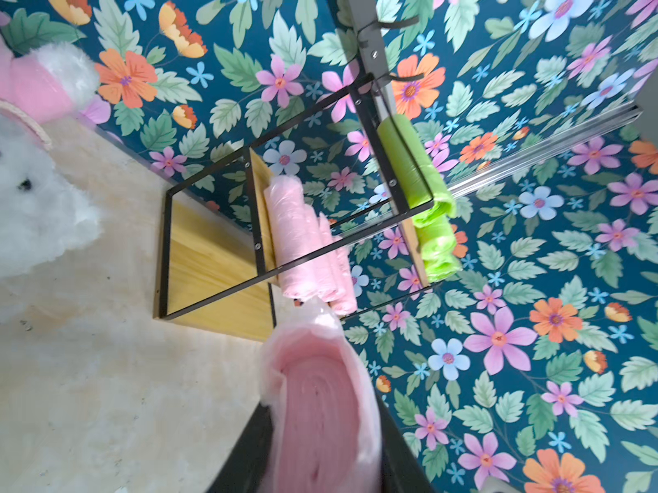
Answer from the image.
the surface at (x=602, y=294) distance from the surface at (x=450, y=259) = 0.427 m.
3D distance between the surface at (x=579, y=282) and the surface at (x=124, y=467) = 0.855 m.
the surface at (x=496, y=170)–the surface at (x=3, y=49) distance = 0.896 m.
estimated depth of the surface at (x=496, y=170) = 0.754 m.
the surface at (x=124, y=467) distance to camera = 0.274 m.
farther from camera (the surface at (x=3, y=49) vs the surface at (x=602, y=294)) = The surface at (x=602, y=294).
the surface at (x=450, y=259)-the surface at (x=579, y=282) closer to camera = The surface at (x=450, y=259).
distance camera to the surface at (x=494, y=312) = 0.673 m.
